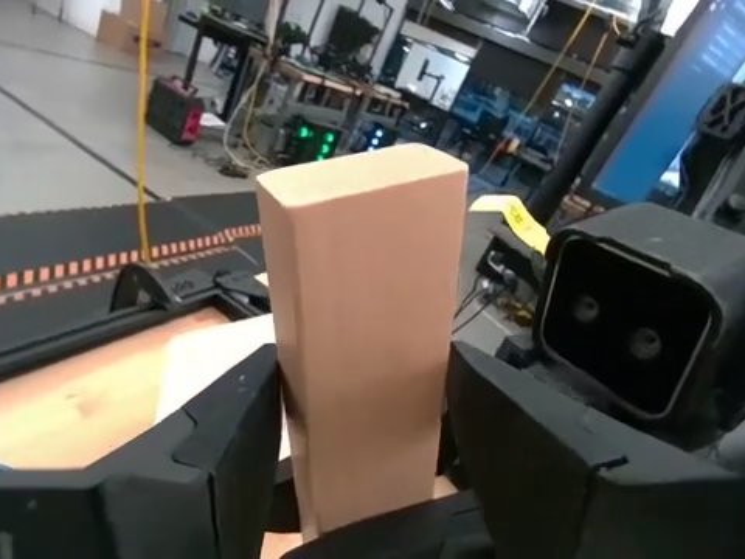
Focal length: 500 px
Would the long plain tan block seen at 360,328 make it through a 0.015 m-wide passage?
No
